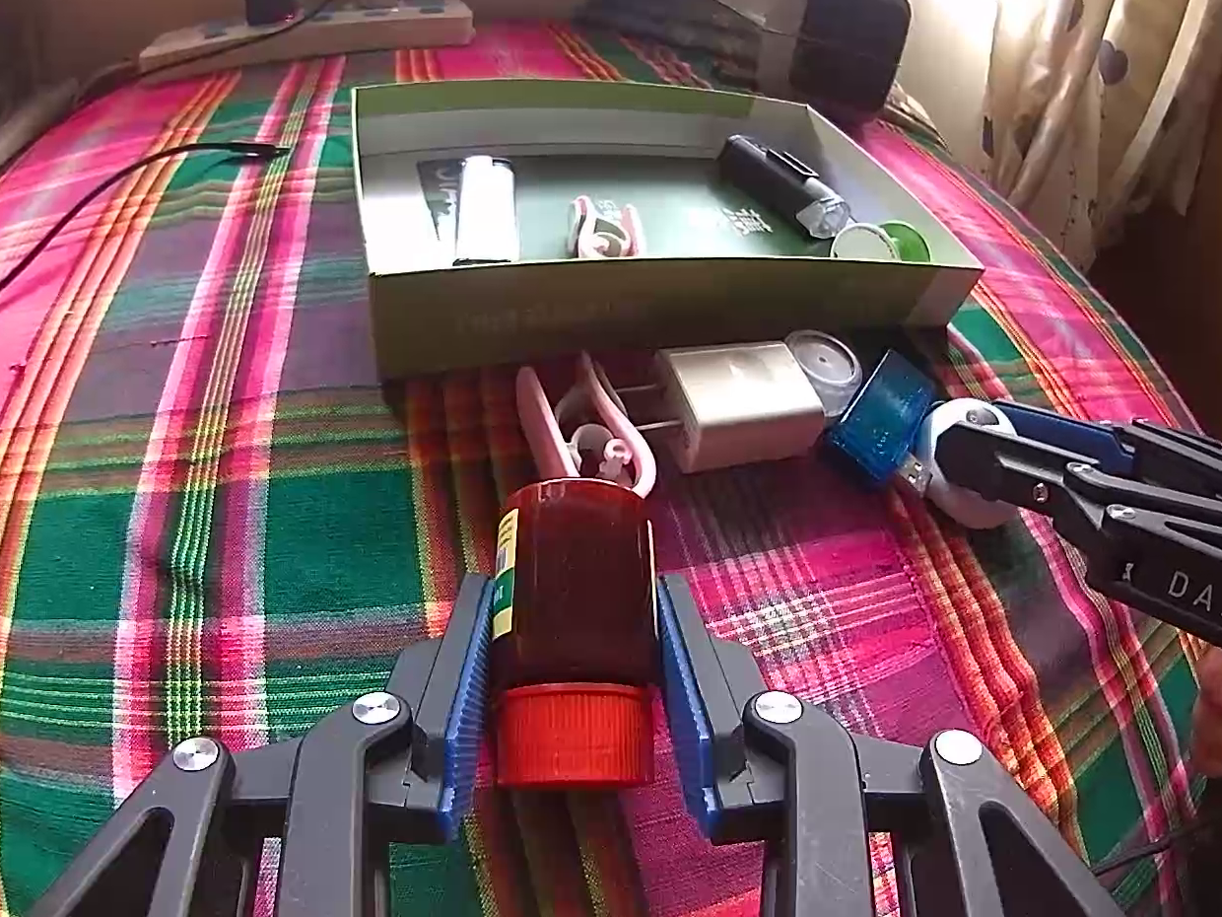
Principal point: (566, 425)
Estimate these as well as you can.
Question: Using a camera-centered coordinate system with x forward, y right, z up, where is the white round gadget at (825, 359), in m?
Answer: (0.171, 0.077, 0.023)

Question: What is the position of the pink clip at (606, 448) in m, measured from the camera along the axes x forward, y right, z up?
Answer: (0.139, 0.008, -0.003)

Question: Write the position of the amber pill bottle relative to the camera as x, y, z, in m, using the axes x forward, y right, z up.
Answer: (0.096, 0.001, -0.037)

